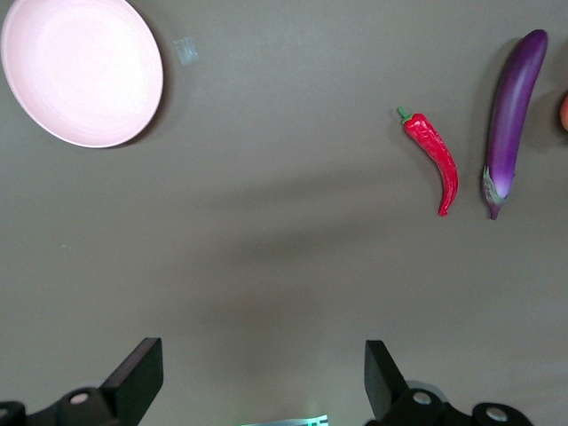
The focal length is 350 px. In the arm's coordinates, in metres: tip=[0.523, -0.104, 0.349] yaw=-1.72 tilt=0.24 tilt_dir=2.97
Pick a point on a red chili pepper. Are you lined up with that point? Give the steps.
Red chili pepper: pixel (419, 128)
Spot straight below the gripper: (280, 181)
Error right in the picture ≈ 0.191 m
Error up in the picture ≈ 0.073 m
Picture right, in the arm's axes = (cos(yaw), sin(yaw)) = (cos(-1.72), sin(-1.72)) = (-0.149, -0.989)
Picture up, in the arm's axes = (-sin(yaw), cos(yaw)) = (0.989, -0.149)
Move = error right × picture right + error up × picture up = 0.191 × (-0.149, -0.989) + 0.073 × (0.989, -0.149) = (0.044, -0.200) m
Target = tip + move = (0.523, -0.104) + (0.044, -0.200) = (0.567, -0.304) m
Distance to move = √(0.044² + (-0.200)²) = 0.205 m
Lined up (within 0.02 m)? 0.205 ≥ 0.02, so no
